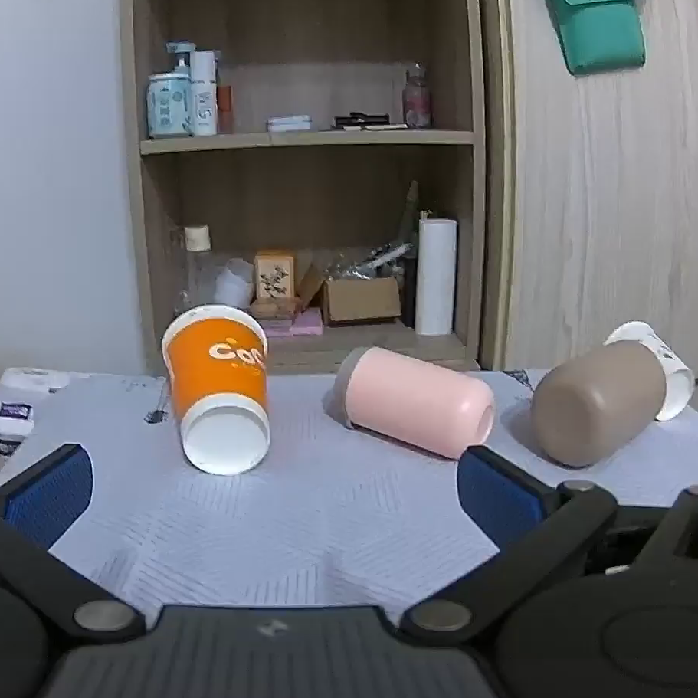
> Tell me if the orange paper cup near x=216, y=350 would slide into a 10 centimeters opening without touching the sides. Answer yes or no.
Yes
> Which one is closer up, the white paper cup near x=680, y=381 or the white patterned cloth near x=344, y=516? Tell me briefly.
the white patterned cloth
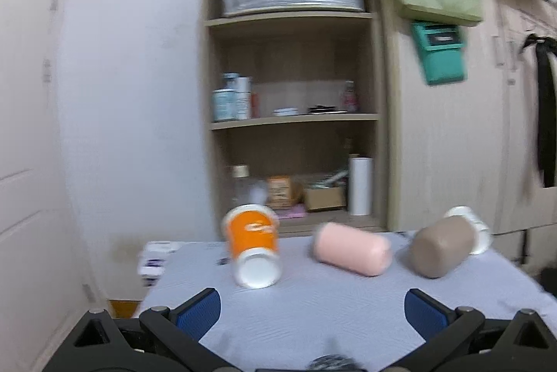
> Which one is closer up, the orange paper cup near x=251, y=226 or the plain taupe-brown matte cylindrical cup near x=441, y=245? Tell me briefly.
the plain taupe-brown matte cylindrical cup
